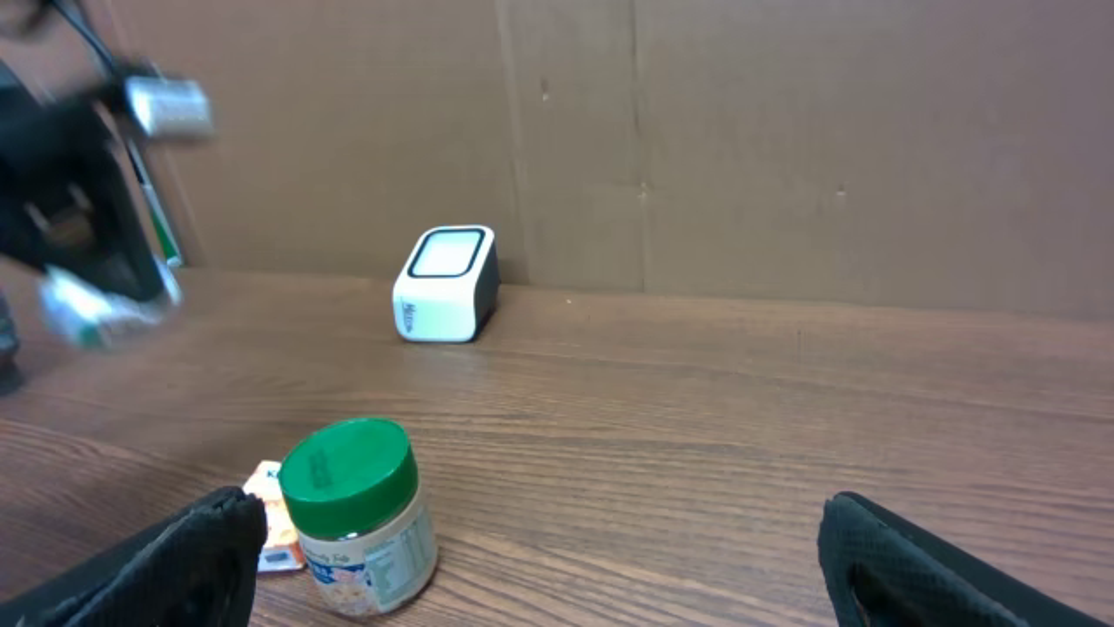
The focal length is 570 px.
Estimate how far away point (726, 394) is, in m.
0.447
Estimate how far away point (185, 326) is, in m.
0.699
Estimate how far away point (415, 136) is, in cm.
68.8
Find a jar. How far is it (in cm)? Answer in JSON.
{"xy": [350, 479], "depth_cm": 27.0}
